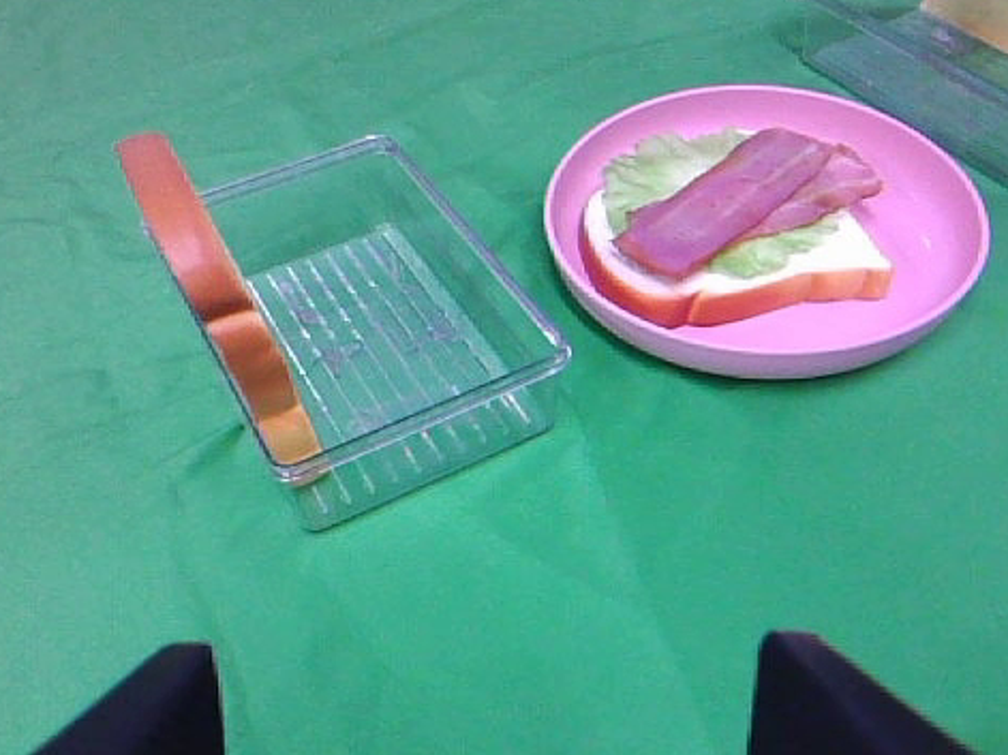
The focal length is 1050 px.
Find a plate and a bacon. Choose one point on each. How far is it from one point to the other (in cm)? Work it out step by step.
Plate: at (929, 223), depth ~ 53.0 cm
Bacon: at (673, 234), depth ~ 50.1 cm
Offset in the image plane ~ 13.3 cm
Depth offset = 53.0 - 50.1 = 2.9 cm
Distance = sqrt(offset in the image plane**2 + depth offset**2) = sqrt(13.3**2 + 2.9**2) = 13.6 cm
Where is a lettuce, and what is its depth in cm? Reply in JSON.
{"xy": [664, 161], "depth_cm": 55.4}
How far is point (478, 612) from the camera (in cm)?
41.3
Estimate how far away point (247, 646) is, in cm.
40.8
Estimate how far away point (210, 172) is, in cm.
61.9
